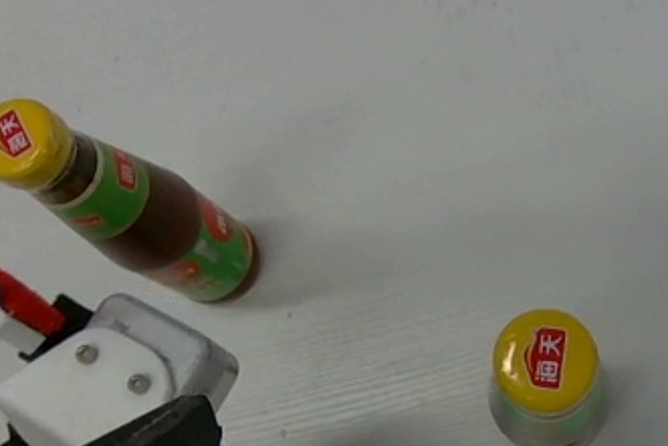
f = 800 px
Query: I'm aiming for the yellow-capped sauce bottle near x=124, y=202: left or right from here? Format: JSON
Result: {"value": "left"}
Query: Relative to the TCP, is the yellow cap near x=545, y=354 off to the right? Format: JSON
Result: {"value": true}
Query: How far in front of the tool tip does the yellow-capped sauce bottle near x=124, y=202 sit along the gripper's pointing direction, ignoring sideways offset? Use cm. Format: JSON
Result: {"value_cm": 16.8}
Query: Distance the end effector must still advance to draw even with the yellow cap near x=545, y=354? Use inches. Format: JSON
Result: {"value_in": 2.7}
